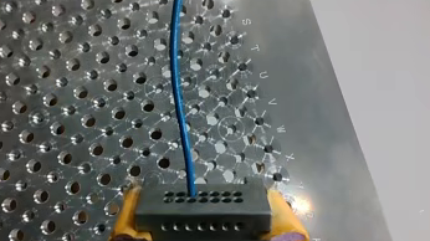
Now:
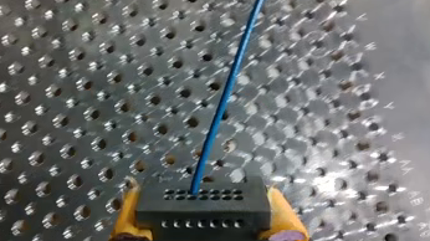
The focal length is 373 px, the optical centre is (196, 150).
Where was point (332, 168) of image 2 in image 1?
hidden
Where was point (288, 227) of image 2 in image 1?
on the gripper
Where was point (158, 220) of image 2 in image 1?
moved
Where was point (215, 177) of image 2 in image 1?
out of view
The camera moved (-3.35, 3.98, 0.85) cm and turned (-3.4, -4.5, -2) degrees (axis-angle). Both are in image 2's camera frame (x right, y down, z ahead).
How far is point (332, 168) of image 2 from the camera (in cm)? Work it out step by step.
Same point in image 1: hidden, so can't triangulate
Depth by eye ≈ 23.4 cm
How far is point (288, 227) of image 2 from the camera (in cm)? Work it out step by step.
Same point in image 1: it moves with the camera, so can't triangulate
Depth by eye ≈ 11.8 cm
